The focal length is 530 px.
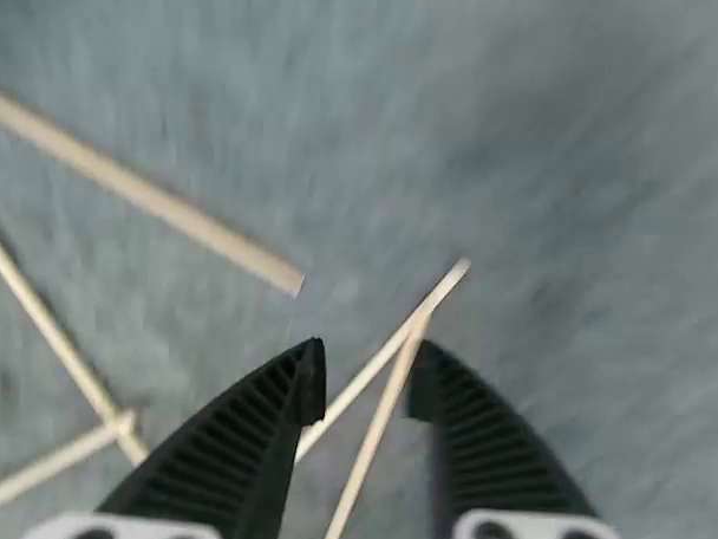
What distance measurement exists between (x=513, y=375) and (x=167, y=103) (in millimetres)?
183

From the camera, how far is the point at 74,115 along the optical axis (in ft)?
0.69

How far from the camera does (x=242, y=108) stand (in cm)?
21.2

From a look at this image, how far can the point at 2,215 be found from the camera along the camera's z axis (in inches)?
8.56

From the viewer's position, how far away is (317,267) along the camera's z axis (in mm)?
224

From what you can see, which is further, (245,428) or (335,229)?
(335,229)

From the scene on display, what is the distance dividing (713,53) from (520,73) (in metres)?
0.08

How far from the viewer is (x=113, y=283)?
0.732 feet

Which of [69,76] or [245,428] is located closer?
[245,428]

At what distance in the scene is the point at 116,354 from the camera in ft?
0.75

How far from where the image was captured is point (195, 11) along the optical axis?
0.674 ft

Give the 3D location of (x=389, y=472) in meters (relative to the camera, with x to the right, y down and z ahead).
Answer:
(0.014, 0.092, 0.244)

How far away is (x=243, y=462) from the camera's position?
0.297ft

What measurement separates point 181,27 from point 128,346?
5.17 inches

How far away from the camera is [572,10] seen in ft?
0.69

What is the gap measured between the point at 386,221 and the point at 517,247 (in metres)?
0.06

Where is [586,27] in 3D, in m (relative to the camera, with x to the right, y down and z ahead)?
(0.089, -0.094, 0.211)

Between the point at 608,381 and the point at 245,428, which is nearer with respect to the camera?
the point at 245,428

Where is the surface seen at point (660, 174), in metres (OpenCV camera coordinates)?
(0.123, -0.039, 0.222)

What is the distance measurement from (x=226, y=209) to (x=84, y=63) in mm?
77

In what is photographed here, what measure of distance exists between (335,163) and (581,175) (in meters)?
0.10
